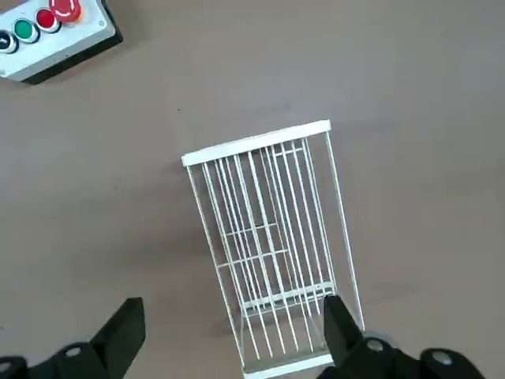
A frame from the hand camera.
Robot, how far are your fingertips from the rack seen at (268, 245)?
roughly 40.1 cm
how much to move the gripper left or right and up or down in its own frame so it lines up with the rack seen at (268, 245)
right: 3.4 cm and down: 8.9 cm
